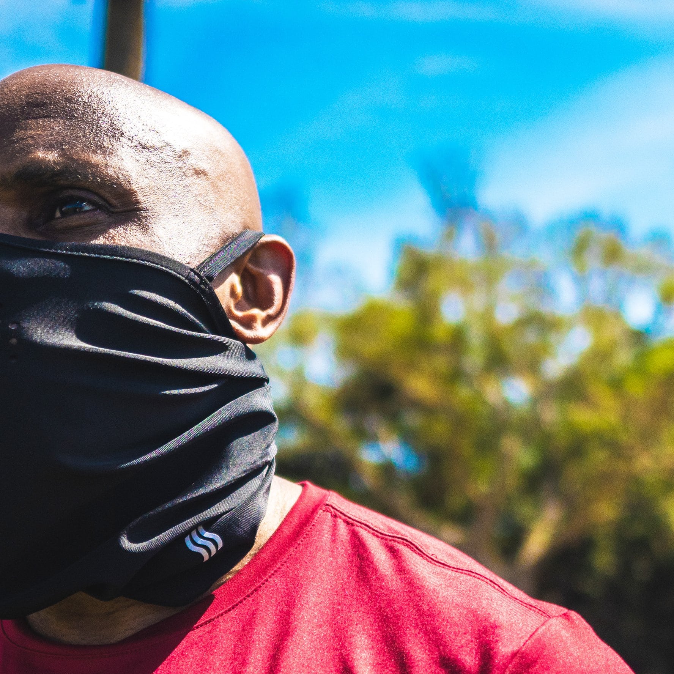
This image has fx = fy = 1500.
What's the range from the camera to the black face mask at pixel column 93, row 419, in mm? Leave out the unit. 841
